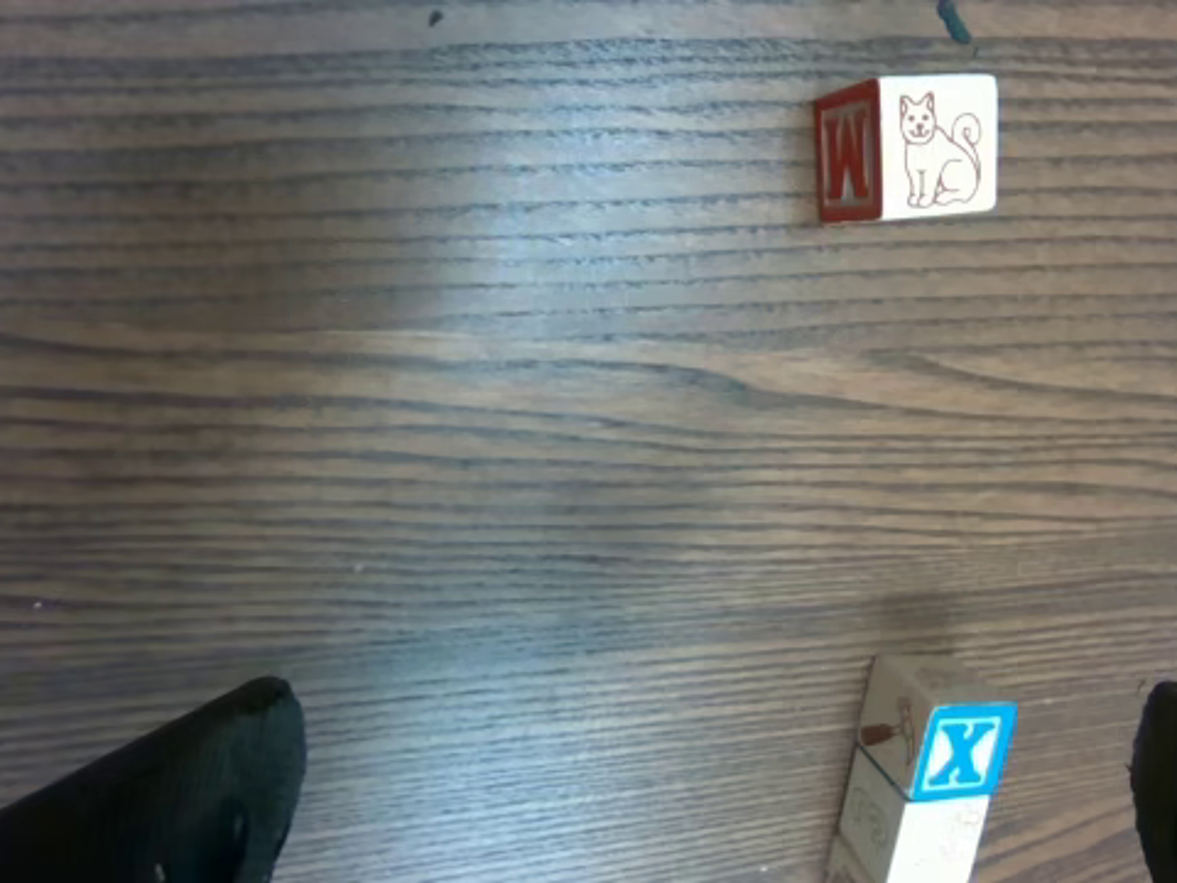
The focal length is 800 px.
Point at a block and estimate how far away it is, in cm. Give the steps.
Pixel: (903, 126)
Edges: (818, 151), (997, 143)
Span in pixels = √((997 - 818)² + (151 - 143)²) = 179 px
Real span ≈ 4.1 cm
Depth = focal length · real span / span in pixels = 800 · 4.1 / 179 = 18.3 cm
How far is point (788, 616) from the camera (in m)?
0.226
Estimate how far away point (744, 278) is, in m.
0.199
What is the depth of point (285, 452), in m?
0.172
